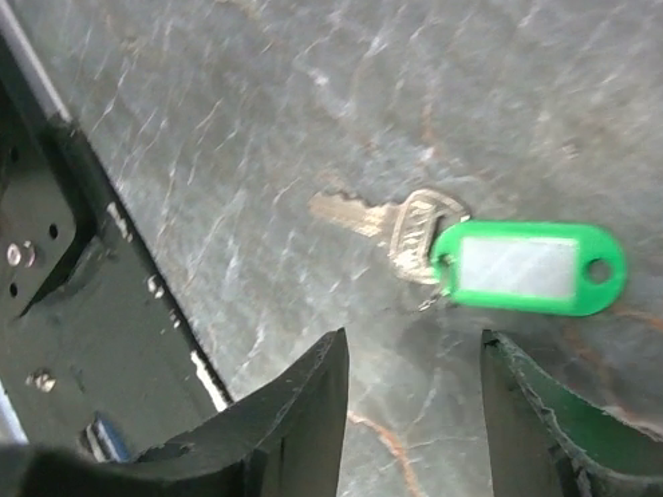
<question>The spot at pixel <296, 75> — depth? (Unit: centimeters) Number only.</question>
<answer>18</answer>
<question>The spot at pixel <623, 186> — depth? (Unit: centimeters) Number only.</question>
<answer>13</answer>
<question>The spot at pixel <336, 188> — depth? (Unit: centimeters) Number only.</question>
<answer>18</answer>
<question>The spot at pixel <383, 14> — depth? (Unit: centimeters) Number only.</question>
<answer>16</answer>
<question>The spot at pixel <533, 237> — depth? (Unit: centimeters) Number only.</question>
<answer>14</answer>
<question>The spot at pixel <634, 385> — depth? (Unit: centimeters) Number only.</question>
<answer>13</answer>
